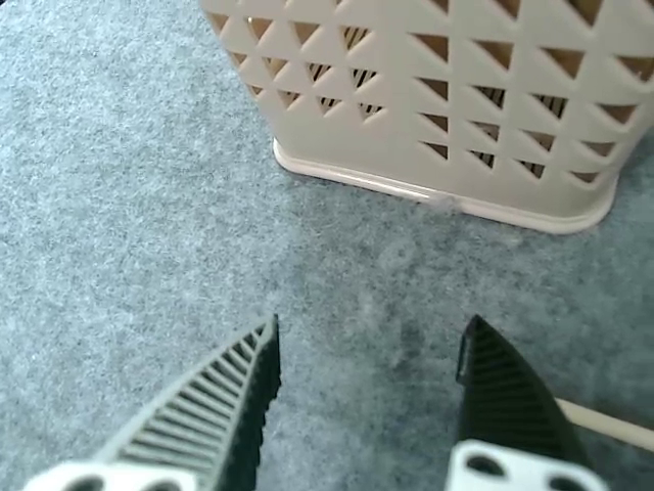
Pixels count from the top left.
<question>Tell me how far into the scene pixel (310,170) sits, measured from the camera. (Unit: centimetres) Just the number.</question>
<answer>20.8</answer>
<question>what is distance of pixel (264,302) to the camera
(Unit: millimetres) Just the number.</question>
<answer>192</answer>
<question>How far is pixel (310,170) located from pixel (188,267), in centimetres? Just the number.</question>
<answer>7.0</answer>
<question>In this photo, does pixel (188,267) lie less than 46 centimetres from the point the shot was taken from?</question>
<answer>Yes.</answer>
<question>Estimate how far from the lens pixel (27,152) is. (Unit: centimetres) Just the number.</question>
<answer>26.8</answer>
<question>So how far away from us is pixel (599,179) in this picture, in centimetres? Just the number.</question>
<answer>14.7</answer>
